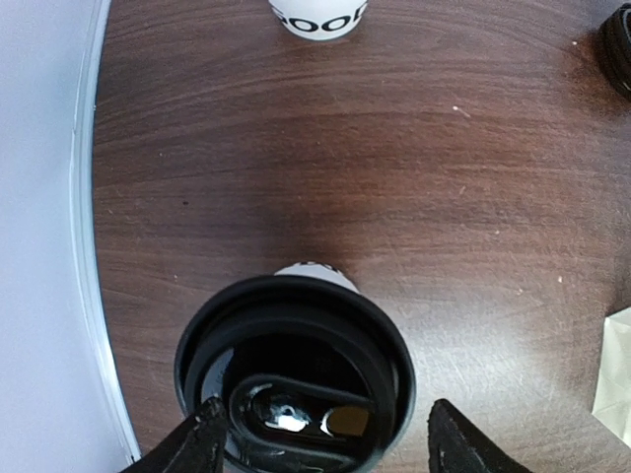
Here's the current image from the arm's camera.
<question>Of the two, pixel (363, 349) and pixel (126, 67), which one is farther back?</question>
<answer>Pixel (126, 67) is the more distant one.</answer>
<question>how far is it pixel (101, 147) to pixel (423, 342)
(Unit: cm) Round it.</question>
<answer>Estimated: 29 cm.</answer>
<question>How far into the scene is pixel (468, 201), counting from the camera (cm)? Round it.</question>
<answer>21 cm or so.</answer>
<question>Give the depth of pixel (333, 233) relative to the camera. (Unit: cm) Round it.</question>
<answer>22 cm from the camera.</answer>
<question>What's the camera depth reading for pixel (423, 342) (cm)? Round it.</question>
<answer>Roughly 22 cm from the viewpoint.</answer>
<question>Estimate how far from the lens pixel (584, 321) is. (Unit: cm) Round it.</question>
<answer>I'd estimate 22 cm.</answer>
<question>Can you tell how far pixel (101, 147) is from the camera (cm)? Round it.</question>
<answer>Pixel (101, 147) sits about 21 cm away.</answer>
